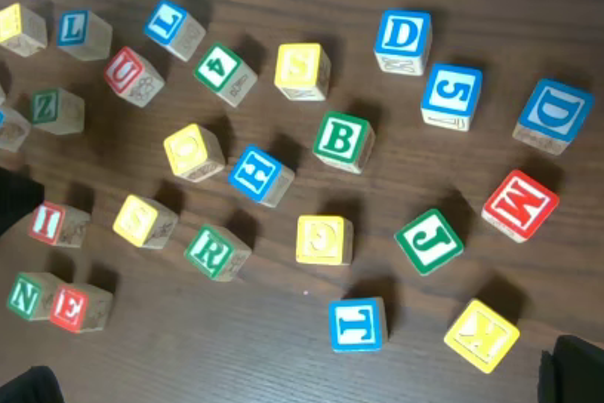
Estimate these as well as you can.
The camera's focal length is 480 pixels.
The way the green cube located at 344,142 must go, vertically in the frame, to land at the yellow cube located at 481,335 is down.
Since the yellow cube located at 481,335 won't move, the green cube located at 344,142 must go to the right in the image to meet it.
